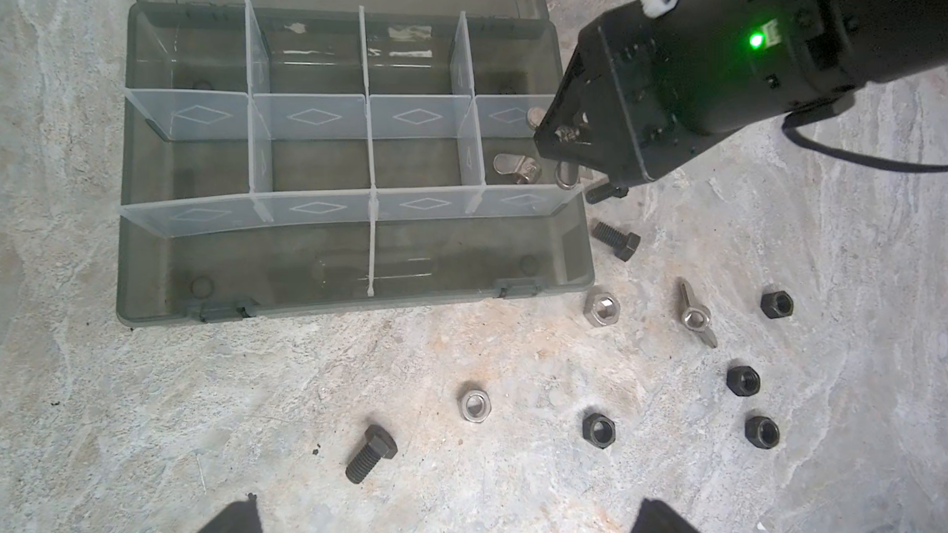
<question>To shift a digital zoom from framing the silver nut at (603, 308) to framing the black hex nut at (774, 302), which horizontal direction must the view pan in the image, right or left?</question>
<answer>Right</answer>
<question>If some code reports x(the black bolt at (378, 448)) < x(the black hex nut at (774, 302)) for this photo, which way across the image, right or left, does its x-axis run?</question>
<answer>Right</answer>
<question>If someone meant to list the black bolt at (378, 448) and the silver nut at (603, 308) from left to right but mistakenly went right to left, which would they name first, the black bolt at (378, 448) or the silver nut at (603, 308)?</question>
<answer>The silver nut</answer>
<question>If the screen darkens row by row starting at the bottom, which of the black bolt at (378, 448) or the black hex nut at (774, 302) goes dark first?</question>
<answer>The black bolt</answer>
